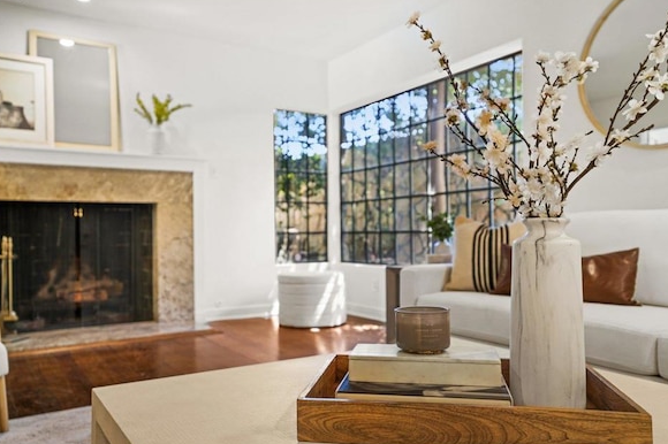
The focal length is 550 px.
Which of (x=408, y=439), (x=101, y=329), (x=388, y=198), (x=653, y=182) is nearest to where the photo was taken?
(x=408, y=439)

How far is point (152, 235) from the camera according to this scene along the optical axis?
4.97 m

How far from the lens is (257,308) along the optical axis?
17.8ft

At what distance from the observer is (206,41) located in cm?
525

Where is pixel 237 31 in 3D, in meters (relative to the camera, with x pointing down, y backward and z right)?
(-1.74, -5.03, -0.88)

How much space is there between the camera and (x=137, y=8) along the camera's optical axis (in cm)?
448

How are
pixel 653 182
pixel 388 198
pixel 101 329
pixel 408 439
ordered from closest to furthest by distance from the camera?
pixel 408 439 → pixel 653 182 → pixel 101 329 → pixel 388 198

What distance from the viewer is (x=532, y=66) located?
3652 millimetres

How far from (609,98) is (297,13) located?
2.59m

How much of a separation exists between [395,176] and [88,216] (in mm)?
2792

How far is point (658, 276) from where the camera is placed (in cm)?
247

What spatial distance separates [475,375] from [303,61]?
17.0 ft

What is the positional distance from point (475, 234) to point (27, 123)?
11.6 ft

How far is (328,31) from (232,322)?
111 inches

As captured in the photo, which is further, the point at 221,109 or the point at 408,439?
the point at 221,109

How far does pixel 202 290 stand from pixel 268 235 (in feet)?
2.89

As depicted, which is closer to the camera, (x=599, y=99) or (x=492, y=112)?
(x=492, y=112)

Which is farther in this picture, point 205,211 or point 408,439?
point 205,211

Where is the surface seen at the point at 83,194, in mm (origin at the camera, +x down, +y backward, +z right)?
(-222, -4508, -2056)

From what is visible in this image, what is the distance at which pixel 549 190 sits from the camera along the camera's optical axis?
102cm

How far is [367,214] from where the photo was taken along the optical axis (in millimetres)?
5634

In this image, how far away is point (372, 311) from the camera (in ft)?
17.4

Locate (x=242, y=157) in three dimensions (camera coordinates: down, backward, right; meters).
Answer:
(-0.64, -5.38, -0.90)
